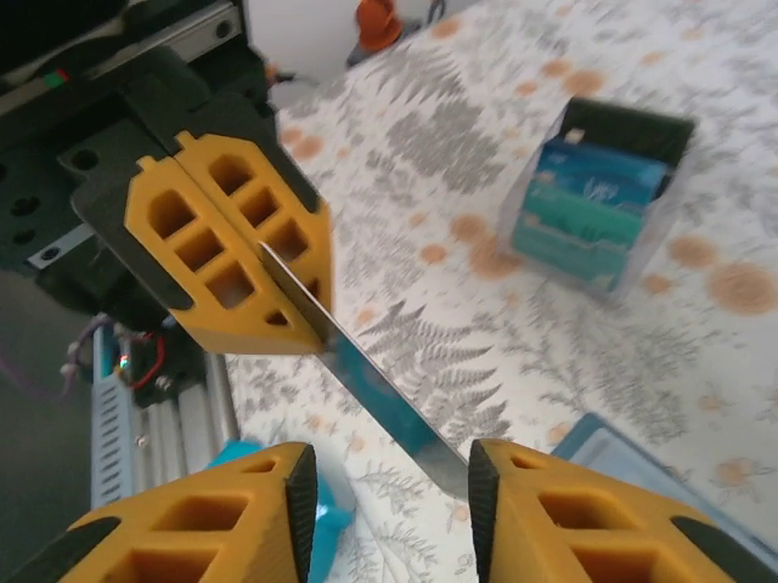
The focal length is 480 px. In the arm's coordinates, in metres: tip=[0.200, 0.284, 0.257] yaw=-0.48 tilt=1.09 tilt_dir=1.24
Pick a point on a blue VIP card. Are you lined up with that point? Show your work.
Blue VIP card: pixel (623, 181)
Where the gripper would land, going straight down: (512, 570)
Error right in the image ≈ 0.118 m
Error up in the image ≈ 0.232 m
Image right, in the arm's axes = (cos(yaw), sin(yaw)) = (cos(-0.48), sin(-0.48)) = (0.887, -0.462)
Image up, in the arm's axes = (-sin(yaw), cos(yaw)) = (0.462, 0.887)
Move = error right × image right + error up × image up = 0.118 × (0.887, -0.462) + 0.232 × (0.462, 0.887) = (0.212, 0.151) m
Goal = tip + move = (0.200, 0.284) + (0.212, 0.151) = (0.412, 0.435) m
Length of the move = √(0.212² + 0.151²) = 0.260 m
Lined up (within 0.02 m)? 0.260 ≥ 0.02, so no
